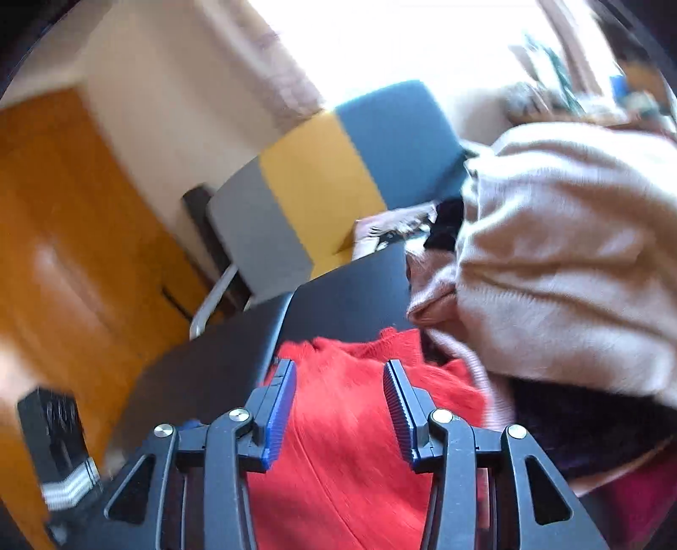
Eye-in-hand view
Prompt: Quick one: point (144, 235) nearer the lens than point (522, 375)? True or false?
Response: False.

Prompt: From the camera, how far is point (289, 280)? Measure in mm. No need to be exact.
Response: 1199 mm.

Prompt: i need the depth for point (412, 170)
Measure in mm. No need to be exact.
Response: 860 mm.

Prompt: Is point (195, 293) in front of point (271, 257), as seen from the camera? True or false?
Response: False.

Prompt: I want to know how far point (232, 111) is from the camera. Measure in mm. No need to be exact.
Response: 871 mm.

